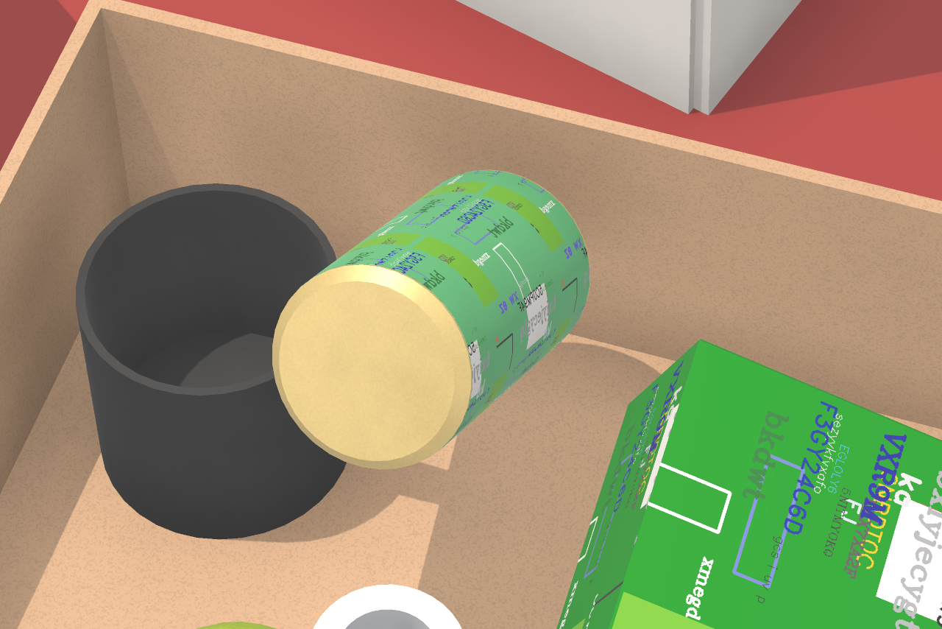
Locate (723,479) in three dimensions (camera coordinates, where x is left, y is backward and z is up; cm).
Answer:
(-7.6, -126.9, -5.0)

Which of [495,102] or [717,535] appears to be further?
[495,102]

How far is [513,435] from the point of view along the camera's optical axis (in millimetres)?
1446

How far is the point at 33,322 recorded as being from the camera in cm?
142.7

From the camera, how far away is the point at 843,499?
127.9 cm

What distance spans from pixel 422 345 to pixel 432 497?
0.161 m

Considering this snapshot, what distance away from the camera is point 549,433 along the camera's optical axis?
1.447 m

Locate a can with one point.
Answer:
[430, 319]

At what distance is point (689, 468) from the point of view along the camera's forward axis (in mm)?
1267

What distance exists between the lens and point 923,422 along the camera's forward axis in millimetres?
1443

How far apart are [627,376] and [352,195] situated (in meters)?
0.115

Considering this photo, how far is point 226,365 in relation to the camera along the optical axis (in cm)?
146.3

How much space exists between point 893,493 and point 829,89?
0.289 m

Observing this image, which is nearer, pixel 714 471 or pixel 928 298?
pixel 714 471

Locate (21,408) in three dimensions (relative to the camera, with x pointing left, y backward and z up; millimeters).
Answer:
(154, -1437, -32)

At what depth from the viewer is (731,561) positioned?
1261 mm

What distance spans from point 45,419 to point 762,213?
0.264 metres
